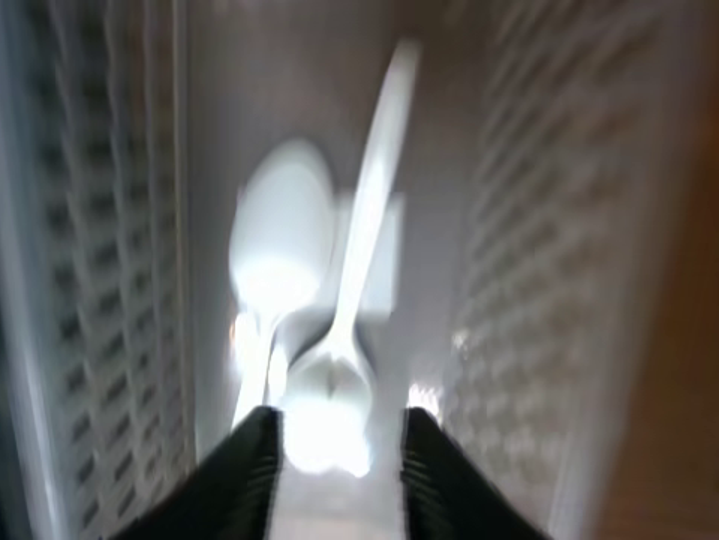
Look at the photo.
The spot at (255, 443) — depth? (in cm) 8.0 centimeters.
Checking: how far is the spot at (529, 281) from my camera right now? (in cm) 19.0 centimeters.
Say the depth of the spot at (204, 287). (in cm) 18.3 centimeters.
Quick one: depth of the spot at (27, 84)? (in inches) 3.5 inches.
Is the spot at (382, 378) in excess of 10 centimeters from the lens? Yes.
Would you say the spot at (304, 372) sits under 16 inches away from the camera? Yes.
